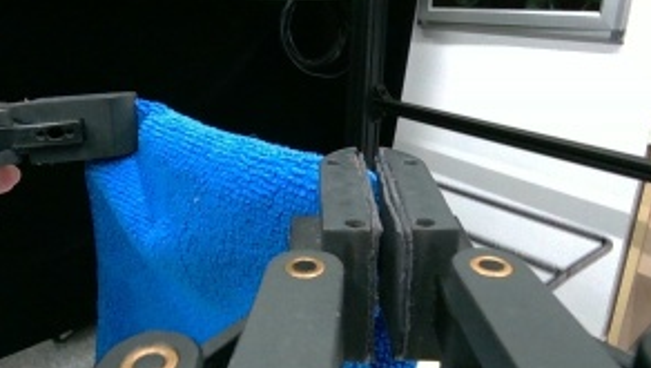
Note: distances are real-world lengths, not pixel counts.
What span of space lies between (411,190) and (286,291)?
36 millimetres

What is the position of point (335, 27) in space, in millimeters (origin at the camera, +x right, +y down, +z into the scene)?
(31, -477, 1455)

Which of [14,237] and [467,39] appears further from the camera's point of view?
[467,39]

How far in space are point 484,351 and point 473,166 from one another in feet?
5.192

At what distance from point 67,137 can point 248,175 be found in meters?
0.087

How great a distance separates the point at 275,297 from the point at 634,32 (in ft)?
4.484

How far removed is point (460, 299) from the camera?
0.070 metres

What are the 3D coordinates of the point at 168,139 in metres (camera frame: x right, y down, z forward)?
(-0.057, -0.016, 0.176)

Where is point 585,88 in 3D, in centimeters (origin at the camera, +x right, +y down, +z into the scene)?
(67.9, -25.2, 125.1)

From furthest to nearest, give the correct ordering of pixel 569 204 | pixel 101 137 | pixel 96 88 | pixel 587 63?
1. pixel 569 204
2. pixel 587 63
3. pixel 96 88
4. pixel 101 137

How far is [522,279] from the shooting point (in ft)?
0.227

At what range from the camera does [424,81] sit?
63.57 inches

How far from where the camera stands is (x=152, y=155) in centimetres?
18.1

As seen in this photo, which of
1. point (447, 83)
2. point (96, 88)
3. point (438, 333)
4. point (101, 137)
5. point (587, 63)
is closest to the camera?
point (438, 333)

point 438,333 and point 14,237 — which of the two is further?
point 14,237

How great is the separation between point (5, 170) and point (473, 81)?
4.737 ft

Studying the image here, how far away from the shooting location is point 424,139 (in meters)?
1.697

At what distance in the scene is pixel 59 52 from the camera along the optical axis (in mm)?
1056

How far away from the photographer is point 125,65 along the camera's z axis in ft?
3.800

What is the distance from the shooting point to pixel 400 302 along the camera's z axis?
0.266 feet

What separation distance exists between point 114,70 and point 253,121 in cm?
42.0

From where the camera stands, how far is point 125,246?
0.632 feet

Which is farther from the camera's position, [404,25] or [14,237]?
[404,25]
